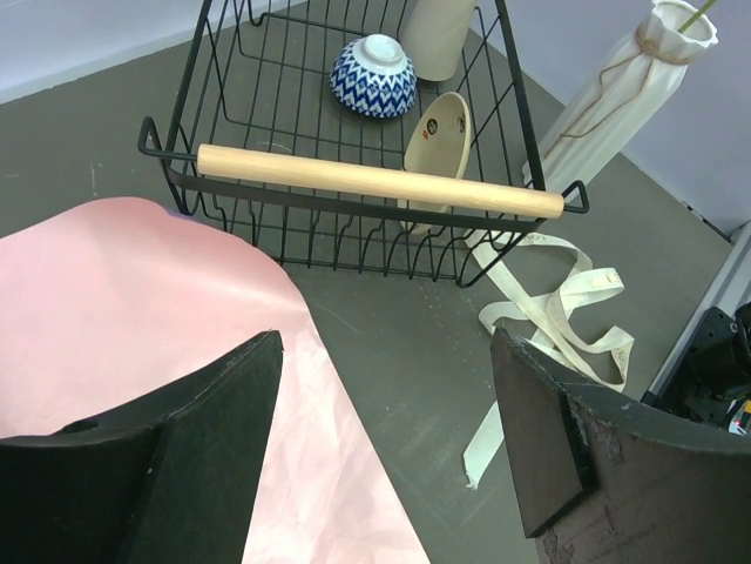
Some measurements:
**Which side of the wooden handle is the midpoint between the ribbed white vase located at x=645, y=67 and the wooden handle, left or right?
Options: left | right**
right

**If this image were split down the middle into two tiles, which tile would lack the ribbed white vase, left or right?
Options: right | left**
left

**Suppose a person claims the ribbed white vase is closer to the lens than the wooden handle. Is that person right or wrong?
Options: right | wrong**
wrong

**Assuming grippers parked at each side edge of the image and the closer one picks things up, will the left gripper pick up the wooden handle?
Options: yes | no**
yes

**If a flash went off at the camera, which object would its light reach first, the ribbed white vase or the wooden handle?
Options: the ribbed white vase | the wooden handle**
the wooden handle

